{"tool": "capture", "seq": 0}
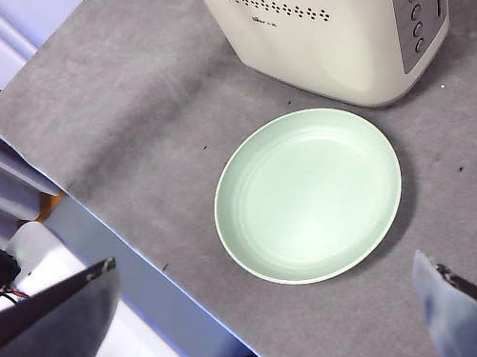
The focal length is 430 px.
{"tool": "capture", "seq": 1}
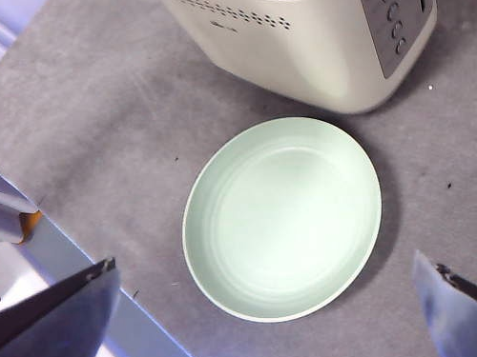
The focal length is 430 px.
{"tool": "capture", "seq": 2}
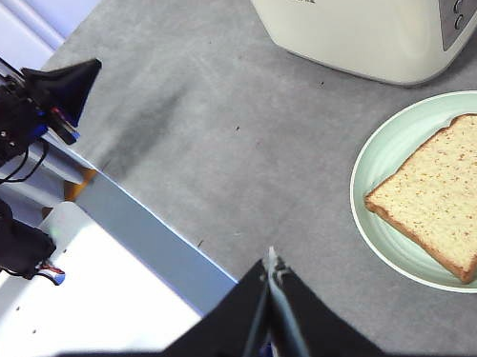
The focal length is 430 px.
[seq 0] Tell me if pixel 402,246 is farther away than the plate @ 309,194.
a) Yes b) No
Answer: b)
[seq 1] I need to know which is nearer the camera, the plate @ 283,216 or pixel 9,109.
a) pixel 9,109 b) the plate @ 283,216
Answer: b)
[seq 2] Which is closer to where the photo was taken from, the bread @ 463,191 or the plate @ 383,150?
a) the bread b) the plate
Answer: a)
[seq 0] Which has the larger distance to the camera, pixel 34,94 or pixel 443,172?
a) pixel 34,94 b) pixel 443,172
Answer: a)
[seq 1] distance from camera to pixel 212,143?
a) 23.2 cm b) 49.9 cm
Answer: b)
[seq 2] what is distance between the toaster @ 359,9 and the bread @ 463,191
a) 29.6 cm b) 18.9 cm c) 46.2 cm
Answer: b)
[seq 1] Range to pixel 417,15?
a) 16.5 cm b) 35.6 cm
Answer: b)
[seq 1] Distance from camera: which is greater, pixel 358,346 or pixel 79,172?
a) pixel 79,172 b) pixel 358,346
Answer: a)
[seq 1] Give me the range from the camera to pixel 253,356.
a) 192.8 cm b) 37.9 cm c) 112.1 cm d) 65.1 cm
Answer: b)
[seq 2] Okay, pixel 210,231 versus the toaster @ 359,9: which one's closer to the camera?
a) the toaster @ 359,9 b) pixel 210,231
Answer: a)
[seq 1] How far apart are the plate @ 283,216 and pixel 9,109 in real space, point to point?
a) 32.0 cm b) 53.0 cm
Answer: b)
